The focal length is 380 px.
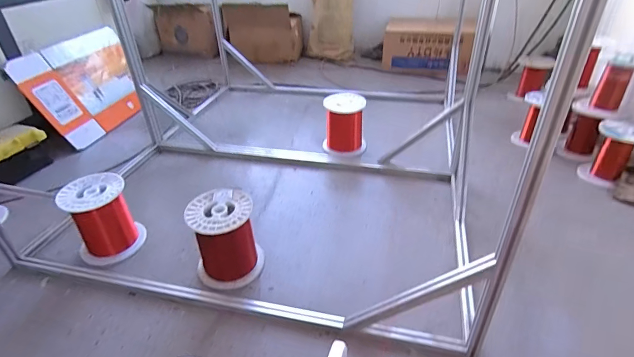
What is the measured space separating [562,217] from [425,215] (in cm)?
53.7

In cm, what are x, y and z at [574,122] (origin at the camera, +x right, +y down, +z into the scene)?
(114.7, -25.0, 167.4)

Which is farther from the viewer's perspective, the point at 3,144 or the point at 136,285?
the point at 3,144

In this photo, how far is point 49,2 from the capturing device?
5.795 ft

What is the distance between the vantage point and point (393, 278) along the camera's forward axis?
1.14 metres

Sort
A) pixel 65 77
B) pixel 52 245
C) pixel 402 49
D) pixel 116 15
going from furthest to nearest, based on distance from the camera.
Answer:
pixel 402 49
pixel 65 77
pixel 116 15
pixel 52 245

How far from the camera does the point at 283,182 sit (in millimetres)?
1593

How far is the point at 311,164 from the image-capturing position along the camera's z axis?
1.71 m

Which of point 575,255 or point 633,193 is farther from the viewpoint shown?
point 633,193

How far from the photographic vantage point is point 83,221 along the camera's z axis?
1.17m

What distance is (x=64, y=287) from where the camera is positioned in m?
1.16

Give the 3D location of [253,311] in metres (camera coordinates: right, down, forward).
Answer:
(-0.181, 0.381, 1.076)

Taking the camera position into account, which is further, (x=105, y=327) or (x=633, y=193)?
(x=633, y=193)

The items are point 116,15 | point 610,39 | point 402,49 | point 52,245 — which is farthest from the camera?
point 402,49

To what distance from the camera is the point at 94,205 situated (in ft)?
3.77

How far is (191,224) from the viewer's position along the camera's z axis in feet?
3.43

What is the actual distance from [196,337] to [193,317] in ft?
0.21

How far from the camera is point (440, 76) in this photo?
8.295 feet

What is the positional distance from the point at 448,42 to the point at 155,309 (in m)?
2.26

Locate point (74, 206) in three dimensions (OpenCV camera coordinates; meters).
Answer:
(-0.743, 0.086, 1.149)

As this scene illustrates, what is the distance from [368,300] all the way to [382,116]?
1315 mm

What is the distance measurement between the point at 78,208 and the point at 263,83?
1450mm

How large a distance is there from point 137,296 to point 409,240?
0.88 meters
